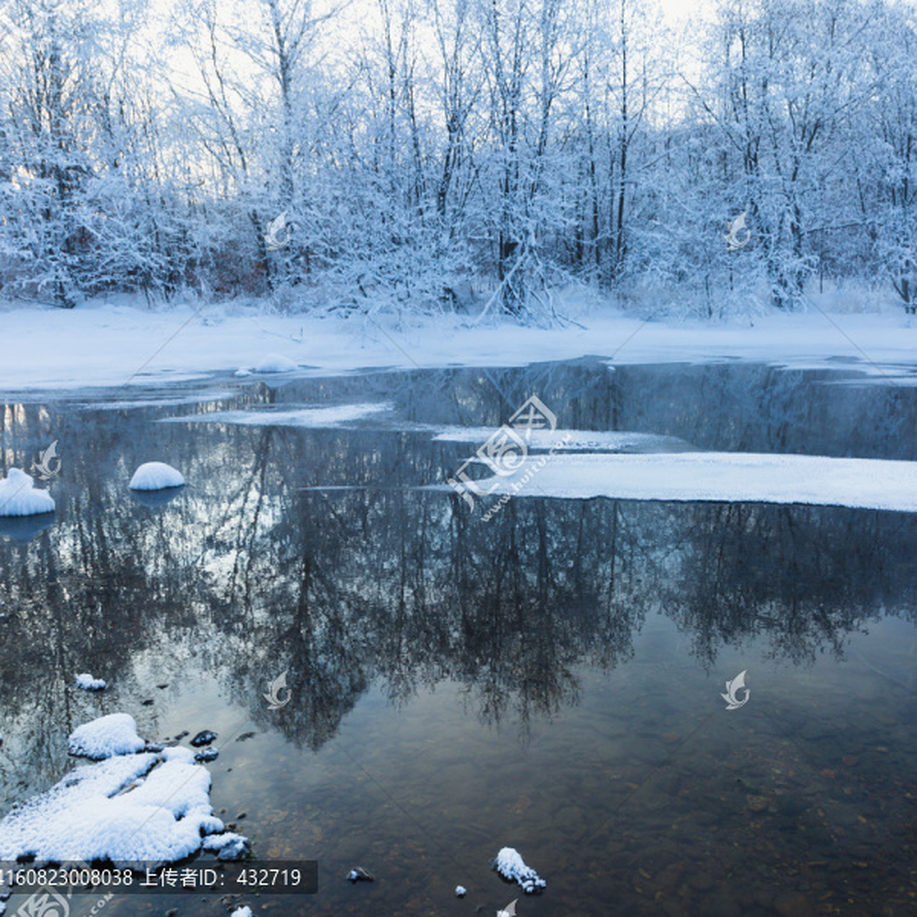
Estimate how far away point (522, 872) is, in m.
3.461
